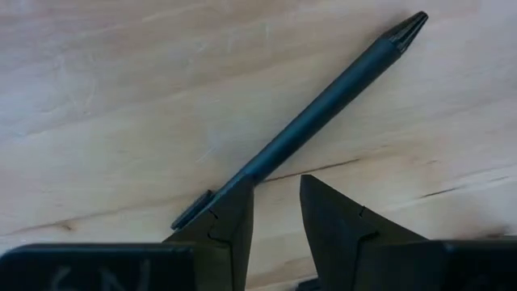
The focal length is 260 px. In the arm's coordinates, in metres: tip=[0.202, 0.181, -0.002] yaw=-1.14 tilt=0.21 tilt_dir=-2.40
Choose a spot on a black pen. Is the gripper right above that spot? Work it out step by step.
Black pen: pixel (299, 121)
Going straight down, the gripper lands at: (279, 172)
Error right in the image ≈ 0.006 m
Error up in the image ≈ 0.028 m
Image right, in the arm's axes = (cos(yaw), sin(yaw)) = (cos(-1.14), sin(-1.14)) = (0.418, -0.909)
Image up, in the arm's axes = (-sin(yaw), cos(yaw)) = (0.909, 0.418)
Move = error right · image right + error up · image up = 0.006 · (0.418, -0.909) + 0.028 · (0.909, 0.418) = (0.028, 0.006) m
Target = tip + move = (0.202, 0.181) + (0.028, 0.006) = (0.230, 0.187) m
Distance to move = √(0.028² + 0.006²) = 0.029 m
Lined up (within 0.02 m)? 0.029 ≥ 0.02, so no
